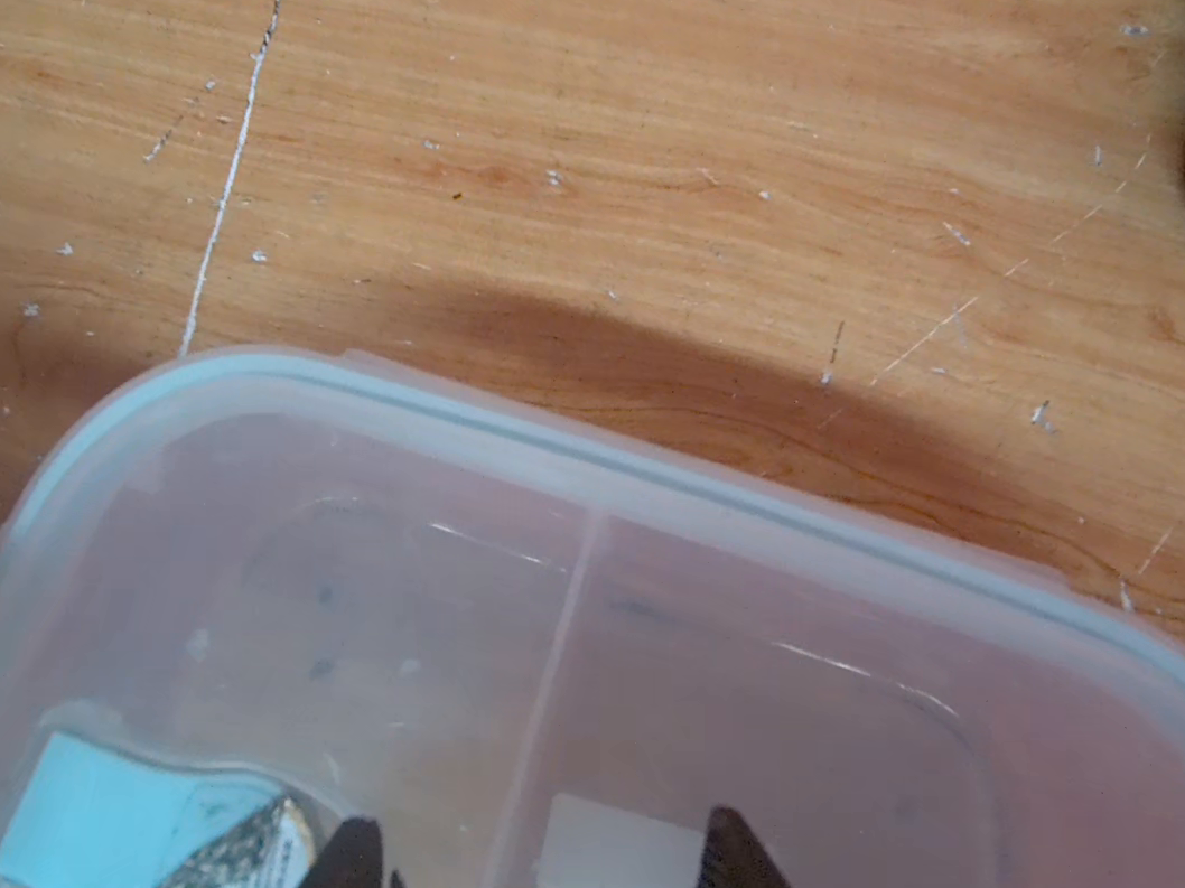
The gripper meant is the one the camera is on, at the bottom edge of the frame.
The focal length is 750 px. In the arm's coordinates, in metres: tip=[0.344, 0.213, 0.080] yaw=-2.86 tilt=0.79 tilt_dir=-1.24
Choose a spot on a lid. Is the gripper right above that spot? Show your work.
Lid: pixel (336, 587)
Where the gripper would land: (560, 791)
Offset right in the image: about -0.053 m
Offset up in the image: about 0.040 m
Image right, in the arm's axes = (cos(yaw), sin(yaw)) = (cos(-2.86), sin(-2.86)) = (-0.961, -0.278)
Image up, in the arm's axes = (-sin(yaw), cos(yaw)) = (0.278, -0.961)
Move = offset right * image right + offset up * image up = -0.053 * (-0.961, -0.278) + 0.040 * (0.278, -0.961) = (0.062, -0.024) m
Target = tip + move = (0.344, 0.213) + (0.062, -0.024) = (0.406, 0.189) m
Length of the move = sqrt(0.062^2 + (-0.024)^2) = 0.066 m
Lined up (within 0.02 m)? 0.066 >= 0.02, so no
